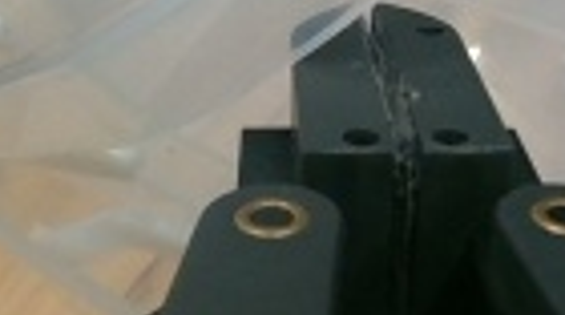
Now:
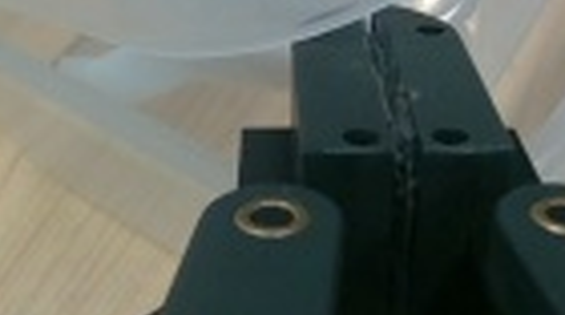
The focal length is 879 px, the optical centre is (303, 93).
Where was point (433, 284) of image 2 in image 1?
on the gripper
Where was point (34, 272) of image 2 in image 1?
out of view
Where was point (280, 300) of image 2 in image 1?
on the gripper
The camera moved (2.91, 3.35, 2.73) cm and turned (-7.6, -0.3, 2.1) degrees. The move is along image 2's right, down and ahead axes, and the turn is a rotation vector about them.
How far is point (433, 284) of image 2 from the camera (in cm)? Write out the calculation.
Match in image 1: it moves with the camera, so can't triangulate
Depth ≈ 8.9 cm
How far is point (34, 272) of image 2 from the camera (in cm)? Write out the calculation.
Match in image 1: out of view, so can't triangulate
Depth ≈ 24.9 cm
